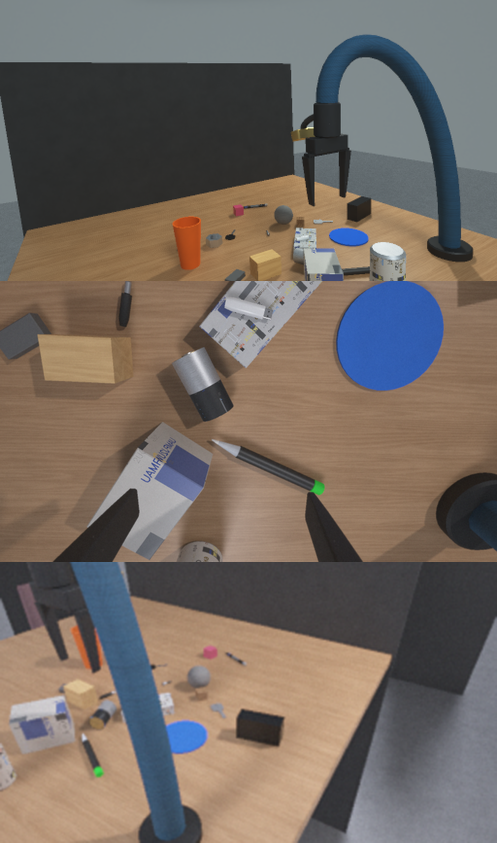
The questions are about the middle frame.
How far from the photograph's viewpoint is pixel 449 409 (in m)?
0.290

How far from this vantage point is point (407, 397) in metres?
0.286

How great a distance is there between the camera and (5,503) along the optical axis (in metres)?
0.315

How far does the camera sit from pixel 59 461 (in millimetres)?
301

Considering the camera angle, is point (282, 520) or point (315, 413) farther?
point (282, 520)

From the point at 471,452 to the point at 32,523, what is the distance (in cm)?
49.8

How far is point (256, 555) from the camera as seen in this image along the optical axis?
13.40 inches

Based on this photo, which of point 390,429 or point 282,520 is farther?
point 282,520

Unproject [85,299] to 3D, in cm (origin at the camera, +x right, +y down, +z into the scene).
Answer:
(-14.9, -11.1, 25.6)

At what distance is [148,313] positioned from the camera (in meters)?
0.260

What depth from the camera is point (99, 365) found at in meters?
0.231

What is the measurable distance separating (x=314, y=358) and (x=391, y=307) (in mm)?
81

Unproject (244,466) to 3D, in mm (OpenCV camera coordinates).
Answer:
(-4, 49, 306)

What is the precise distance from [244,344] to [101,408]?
0.525ft

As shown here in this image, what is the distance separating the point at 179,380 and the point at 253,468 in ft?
0.399

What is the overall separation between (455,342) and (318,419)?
0.488 feet

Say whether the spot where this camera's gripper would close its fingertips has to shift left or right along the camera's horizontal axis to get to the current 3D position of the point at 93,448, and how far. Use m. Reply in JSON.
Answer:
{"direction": "left", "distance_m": 0.152}

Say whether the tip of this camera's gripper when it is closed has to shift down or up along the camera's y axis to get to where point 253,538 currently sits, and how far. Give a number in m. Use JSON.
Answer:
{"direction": "down", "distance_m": 0.098}

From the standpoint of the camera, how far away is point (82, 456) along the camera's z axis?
30.0 cm

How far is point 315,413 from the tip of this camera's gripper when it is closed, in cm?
17.6

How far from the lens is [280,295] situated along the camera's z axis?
23.5 centimetres

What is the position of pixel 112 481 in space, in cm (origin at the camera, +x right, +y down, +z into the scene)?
(-15.0, 6.6, 30.9)

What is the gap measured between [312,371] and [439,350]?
124mm

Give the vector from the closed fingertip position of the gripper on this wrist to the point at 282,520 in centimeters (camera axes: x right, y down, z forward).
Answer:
(5.2, 7.4, 18.5)
